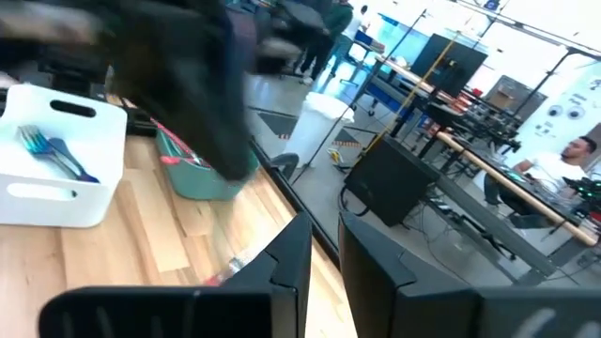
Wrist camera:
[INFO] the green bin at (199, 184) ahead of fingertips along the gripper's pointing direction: 35.5 centimetres
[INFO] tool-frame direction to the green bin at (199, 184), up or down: Down
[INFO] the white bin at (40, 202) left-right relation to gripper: Left
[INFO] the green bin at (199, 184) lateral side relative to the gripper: Left
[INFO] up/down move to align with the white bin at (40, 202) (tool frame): Down by 9.5 centimetres
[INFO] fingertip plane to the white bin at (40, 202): 20.3 centimetres
